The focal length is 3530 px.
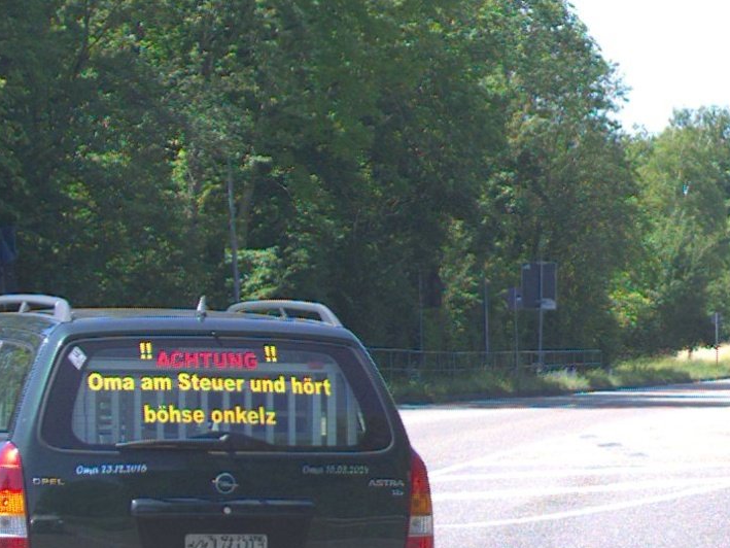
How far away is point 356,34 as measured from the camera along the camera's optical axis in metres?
76.3

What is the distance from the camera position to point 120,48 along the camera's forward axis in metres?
71.0

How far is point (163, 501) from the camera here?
37.0ft

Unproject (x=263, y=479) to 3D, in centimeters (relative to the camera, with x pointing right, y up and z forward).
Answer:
(-33, -66, 1139)

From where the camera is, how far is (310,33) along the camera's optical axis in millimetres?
72046

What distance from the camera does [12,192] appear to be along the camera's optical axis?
6118 cm

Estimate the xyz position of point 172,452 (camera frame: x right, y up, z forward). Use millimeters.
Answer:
(-637, -586, 11706)

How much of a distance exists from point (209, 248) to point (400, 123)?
23.6 ft

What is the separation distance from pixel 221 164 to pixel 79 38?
1064 centimetres

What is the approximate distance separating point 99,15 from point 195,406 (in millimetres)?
59355

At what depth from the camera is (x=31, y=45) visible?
206 feet

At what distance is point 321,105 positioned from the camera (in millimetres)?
74275

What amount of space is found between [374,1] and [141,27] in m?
7.06

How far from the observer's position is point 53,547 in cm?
1128

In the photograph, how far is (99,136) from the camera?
218ft

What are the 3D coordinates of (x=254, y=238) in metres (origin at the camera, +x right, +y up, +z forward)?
(-2.38, 0.77, 76.58)
